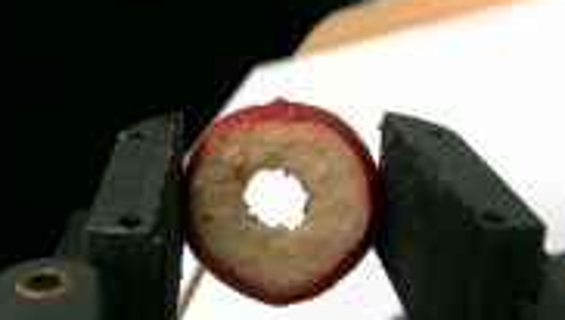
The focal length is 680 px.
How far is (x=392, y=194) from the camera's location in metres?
0.10

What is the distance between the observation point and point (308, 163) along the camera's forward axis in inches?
3.99

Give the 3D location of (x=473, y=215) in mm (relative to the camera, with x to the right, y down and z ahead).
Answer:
(21, 6, 79)

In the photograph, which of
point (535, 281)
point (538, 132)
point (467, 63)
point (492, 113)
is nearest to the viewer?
point (535, 281)

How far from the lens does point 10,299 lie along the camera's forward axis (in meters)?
0.07

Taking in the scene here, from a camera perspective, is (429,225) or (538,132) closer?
(429,225)

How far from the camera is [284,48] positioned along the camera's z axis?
1.73 metres

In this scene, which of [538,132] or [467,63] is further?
[467,63]

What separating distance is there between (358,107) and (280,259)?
13.70 inches

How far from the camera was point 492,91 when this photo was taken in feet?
1.18

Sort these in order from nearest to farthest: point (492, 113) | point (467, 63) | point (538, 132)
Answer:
point (538, 132), point (492, 113), point (467, 63)

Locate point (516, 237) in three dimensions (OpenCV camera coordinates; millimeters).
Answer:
(26, 8, 77)

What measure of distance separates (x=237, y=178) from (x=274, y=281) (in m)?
0.02

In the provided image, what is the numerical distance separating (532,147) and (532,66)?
0.204 feet

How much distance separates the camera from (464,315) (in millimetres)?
82

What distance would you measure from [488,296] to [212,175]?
4.2 centimetres

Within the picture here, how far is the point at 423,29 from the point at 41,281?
1.400 feet

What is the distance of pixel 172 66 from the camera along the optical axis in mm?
1513

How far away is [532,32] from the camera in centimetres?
37.6

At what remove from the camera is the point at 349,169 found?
0.10 meters

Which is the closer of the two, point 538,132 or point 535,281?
point 535,281

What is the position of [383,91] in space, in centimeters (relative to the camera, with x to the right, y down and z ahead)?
(6.3, -4.4, 43.7)
